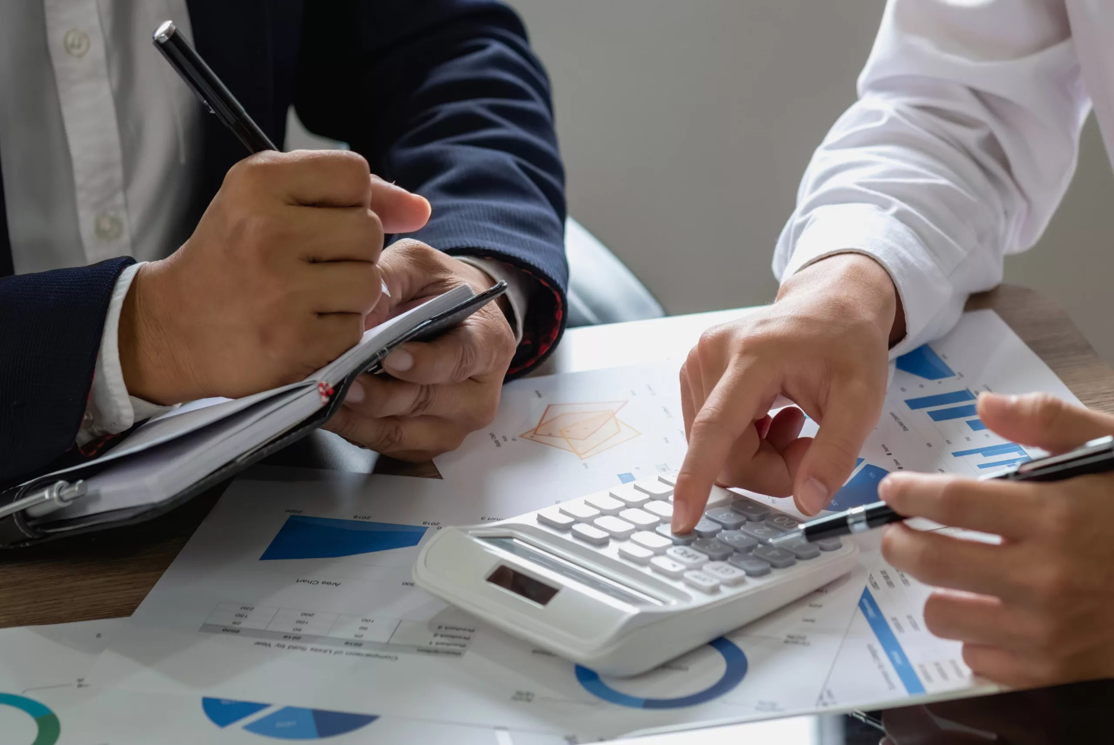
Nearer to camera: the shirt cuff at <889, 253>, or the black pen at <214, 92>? the black pen
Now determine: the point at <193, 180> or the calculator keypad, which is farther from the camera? the point at <193, 180>
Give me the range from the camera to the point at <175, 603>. 0.475 meters
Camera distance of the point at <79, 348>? 0.484 meters
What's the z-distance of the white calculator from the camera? 0.451 meters
